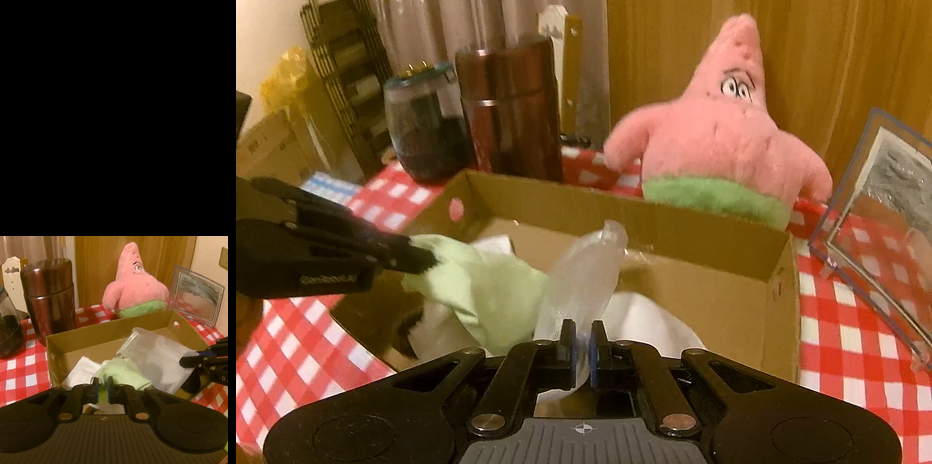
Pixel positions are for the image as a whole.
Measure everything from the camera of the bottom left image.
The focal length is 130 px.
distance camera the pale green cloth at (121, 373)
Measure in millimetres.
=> 167 millimetres.
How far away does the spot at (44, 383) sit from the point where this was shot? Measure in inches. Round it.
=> 9 inches.
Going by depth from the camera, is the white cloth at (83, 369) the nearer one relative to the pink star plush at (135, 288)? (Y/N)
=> Y.
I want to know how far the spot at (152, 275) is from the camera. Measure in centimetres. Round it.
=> 42 centimetres.
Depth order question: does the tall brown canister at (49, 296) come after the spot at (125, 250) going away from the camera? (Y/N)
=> N.
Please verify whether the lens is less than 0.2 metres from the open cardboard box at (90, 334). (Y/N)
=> N.
